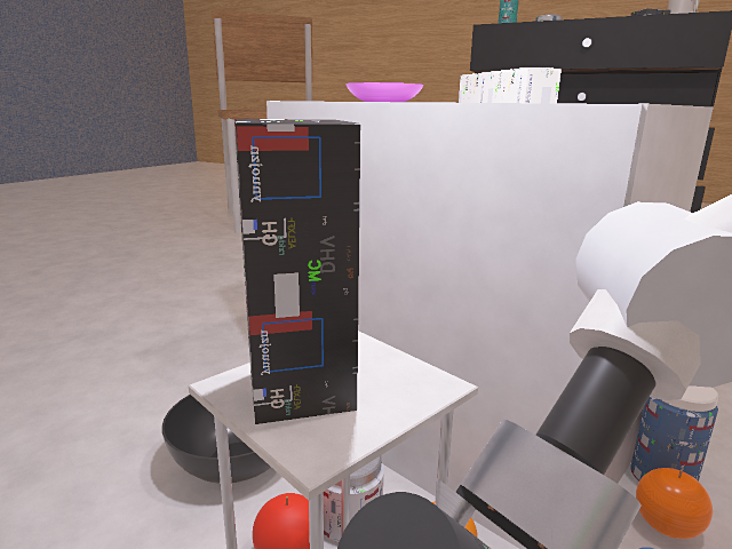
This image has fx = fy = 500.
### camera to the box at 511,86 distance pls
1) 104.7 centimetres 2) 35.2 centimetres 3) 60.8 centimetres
3

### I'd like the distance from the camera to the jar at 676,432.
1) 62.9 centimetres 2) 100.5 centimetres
1

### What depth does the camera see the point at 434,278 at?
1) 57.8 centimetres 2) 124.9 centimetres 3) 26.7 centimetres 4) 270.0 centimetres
1

